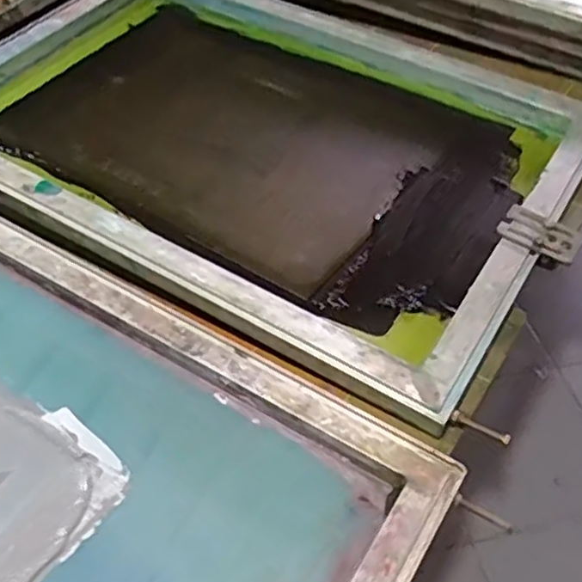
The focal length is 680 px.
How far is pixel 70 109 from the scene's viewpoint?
3.052ft

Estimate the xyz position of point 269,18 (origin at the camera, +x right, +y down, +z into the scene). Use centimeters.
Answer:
(-3.5, -42.7, 110.0)

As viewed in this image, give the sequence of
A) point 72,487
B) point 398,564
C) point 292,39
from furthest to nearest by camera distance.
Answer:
1. point 292,39
2. point 72,487
3. point 398,564

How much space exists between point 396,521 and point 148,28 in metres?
0.878

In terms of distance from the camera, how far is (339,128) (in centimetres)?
87.5

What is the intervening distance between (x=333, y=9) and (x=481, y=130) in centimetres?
40.7

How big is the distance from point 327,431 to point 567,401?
1.467 meters

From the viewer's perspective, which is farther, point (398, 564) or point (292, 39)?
point (292, 39)

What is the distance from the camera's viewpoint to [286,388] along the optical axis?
59.2 centimetres

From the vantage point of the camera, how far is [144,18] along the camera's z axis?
112.4cm

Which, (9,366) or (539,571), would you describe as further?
(539,571)

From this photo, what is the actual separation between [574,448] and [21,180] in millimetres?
1513

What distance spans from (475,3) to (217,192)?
1.809 ft

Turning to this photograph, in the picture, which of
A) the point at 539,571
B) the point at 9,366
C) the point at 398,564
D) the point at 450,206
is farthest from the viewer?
the point at 539,571

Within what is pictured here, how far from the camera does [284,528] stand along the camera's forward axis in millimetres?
529

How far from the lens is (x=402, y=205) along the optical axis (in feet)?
2.689

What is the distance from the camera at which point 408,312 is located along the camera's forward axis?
701 mm

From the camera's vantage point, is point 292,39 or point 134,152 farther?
point 292,39

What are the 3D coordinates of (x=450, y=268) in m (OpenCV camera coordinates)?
(0.166, -0.023, 0.730)

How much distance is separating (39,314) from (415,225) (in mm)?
423

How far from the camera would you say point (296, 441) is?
580 millimetres

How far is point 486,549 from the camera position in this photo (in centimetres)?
151.3

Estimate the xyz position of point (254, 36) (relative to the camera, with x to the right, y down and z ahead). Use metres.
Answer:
(-0.059, -0.403, 1.107)
